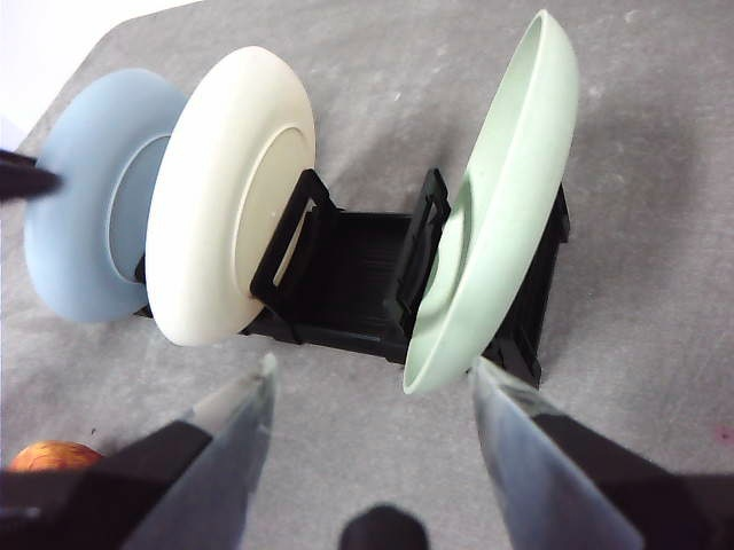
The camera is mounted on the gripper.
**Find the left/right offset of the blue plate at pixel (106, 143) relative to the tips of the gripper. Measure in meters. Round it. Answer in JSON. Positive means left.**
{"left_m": 0.17}

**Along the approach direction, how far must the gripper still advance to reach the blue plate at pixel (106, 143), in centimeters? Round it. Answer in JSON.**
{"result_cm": 23}

